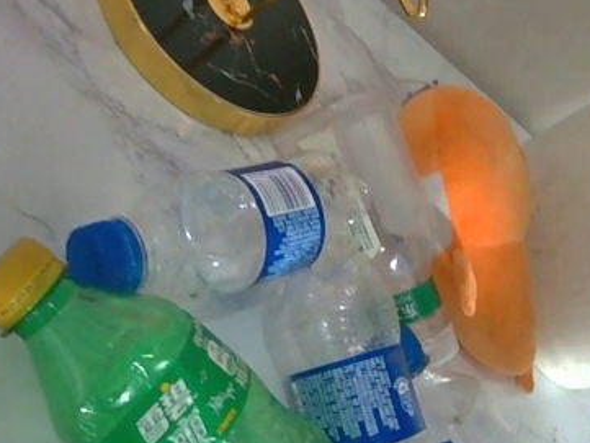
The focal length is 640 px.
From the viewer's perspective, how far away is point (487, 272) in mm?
405

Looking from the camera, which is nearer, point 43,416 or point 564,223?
point 43,416

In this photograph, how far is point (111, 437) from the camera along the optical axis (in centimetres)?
20.8

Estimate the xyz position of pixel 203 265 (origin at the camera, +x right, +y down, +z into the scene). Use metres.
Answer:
(-0.038, 0.018, 0.263)

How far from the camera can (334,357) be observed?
0.295 m

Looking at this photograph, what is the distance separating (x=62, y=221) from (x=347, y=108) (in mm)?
168

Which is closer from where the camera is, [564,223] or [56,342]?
[56,342]

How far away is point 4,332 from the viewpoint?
0.683ft

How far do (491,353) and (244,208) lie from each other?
240mm

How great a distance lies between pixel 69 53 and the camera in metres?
0.307

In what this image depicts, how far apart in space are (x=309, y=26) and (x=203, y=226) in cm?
22.1

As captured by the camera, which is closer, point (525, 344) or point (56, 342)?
point (56, 342)

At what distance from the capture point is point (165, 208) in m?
0.261

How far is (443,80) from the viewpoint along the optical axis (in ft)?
2.000

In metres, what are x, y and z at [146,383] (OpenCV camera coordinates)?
(-0.049, 0.053, 0.209)

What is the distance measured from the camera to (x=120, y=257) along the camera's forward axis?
24.0cm

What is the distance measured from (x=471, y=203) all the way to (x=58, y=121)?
0.797 feet

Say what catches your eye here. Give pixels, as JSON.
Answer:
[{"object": "clear bottle", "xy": [368, 401]}]
